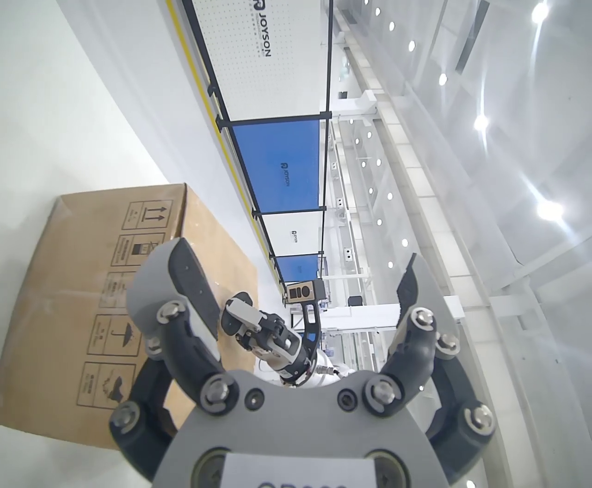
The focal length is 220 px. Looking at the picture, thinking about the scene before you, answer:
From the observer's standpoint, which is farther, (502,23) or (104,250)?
(502,23)

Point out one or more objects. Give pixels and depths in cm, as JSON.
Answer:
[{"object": "box", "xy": [91, 277], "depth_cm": 19.9}]

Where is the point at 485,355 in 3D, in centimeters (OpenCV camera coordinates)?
(347.4, 211.8, 396.6)

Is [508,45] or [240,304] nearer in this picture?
[240,304]

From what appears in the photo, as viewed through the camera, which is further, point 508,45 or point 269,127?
point 508,45

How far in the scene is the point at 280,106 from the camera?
2.146 meters

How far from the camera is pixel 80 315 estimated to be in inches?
7.25

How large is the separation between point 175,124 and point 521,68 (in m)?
5.204

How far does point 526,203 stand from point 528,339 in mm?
2609

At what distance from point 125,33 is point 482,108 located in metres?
5.549

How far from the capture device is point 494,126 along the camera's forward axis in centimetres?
388.8

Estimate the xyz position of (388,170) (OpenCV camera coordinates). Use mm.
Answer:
(2518, -2140, 6393)

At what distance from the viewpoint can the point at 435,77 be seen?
4.879 metres

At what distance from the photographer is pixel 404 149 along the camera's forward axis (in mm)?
5745

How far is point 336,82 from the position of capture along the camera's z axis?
6576 millimetres

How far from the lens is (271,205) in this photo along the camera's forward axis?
3385 millimetres

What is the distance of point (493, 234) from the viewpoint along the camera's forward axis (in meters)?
4.221

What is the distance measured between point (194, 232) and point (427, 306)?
0.768 feet
